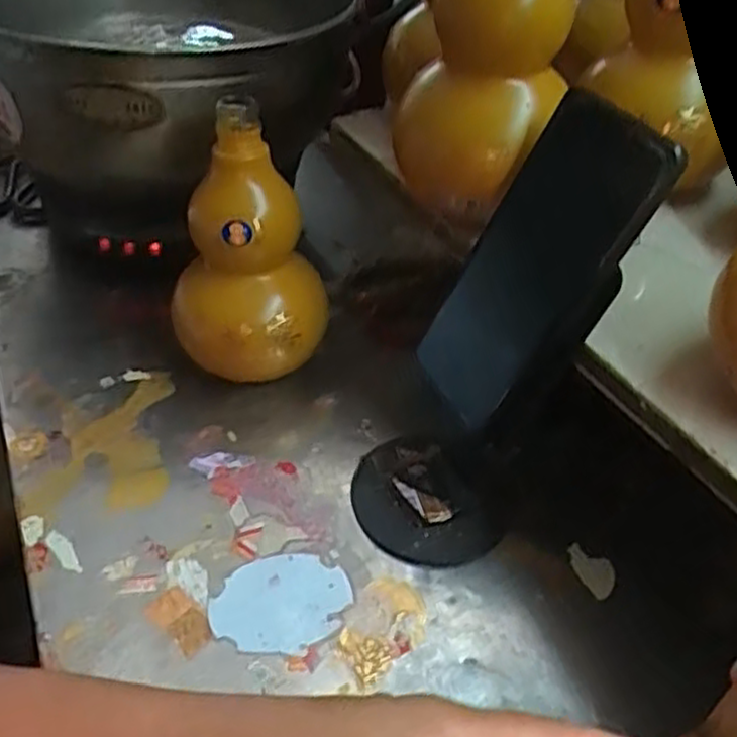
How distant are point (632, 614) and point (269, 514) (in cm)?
19.8

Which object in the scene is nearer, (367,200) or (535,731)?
(535,731)

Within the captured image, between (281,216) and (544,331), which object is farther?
(281,216)

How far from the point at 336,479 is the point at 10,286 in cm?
29.8

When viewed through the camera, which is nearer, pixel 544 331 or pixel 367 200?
pixel 544 331

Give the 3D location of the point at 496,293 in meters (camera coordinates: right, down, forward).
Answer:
(0.064, -0.038, 0.383)

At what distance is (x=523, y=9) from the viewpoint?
0.375 meters

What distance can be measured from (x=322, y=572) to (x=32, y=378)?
239 mm

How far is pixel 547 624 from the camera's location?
1.284ft

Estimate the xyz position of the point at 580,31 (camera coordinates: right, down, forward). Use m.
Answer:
(0.148, -0.236, 0.538)

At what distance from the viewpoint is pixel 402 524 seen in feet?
1.371

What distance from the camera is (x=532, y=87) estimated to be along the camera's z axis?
1.291 feet

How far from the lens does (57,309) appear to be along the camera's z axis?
55.7 cm

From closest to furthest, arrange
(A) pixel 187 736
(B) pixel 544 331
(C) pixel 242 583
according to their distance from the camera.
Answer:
(A) pixel 187 736, (B) pixel 544 331, (C) pixel 242 583

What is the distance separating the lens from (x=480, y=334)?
0.389 m

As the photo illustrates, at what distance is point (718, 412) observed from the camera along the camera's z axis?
32.2cm

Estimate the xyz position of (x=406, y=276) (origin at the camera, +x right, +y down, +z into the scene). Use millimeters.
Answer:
(30, -73, 603)

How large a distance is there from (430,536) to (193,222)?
0.785ft

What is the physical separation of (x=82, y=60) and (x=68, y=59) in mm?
10

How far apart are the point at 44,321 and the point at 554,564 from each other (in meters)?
0.386

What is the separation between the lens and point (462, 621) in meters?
0.385

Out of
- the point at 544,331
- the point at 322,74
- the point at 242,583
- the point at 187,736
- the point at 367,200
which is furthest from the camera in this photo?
the point at 367,200

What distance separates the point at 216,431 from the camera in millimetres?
468
